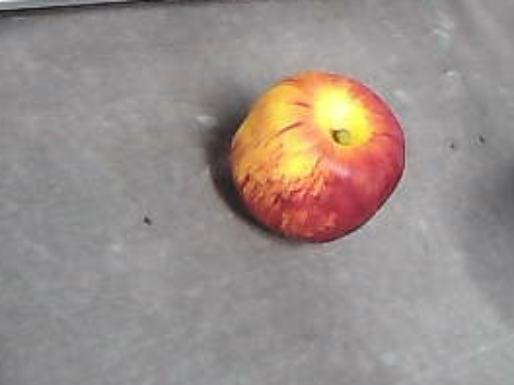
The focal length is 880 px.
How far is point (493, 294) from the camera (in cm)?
45.5
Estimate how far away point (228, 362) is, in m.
0.37
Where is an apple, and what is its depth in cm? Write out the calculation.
Location: (320, 142)
Endpoints: (269, 228), (364, 86)
Size in the image = √((364 − 269)² + (228 − 86)²) = 171 px
Actual size ≈ 7.7 cm
Depth = focal length × actual size ÷ size in the image = 880 × 7.7 ÷ 171 = 39.6 cm
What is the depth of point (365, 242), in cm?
43.6
